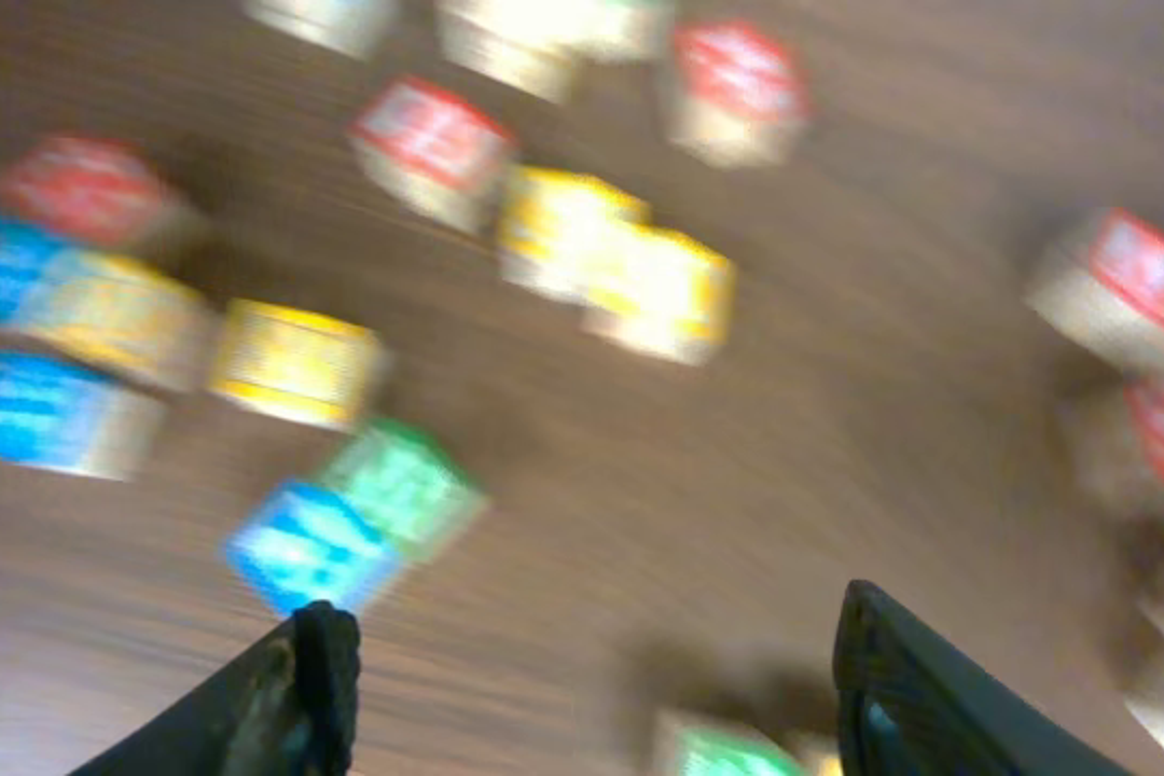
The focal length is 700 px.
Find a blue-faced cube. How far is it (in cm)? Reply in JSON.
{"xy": [309, 557], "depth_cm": 20.3}
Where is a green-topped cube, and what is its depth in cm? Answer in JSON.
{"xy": [391, 473], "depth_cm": 21.1}
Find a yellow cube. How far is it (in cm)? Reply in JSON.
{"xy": [300, 358], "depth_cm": 21.8}
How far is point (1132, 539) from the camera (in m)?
0.248
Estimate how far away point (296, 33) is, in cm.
28.4
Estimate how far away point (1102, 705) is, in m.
0.233
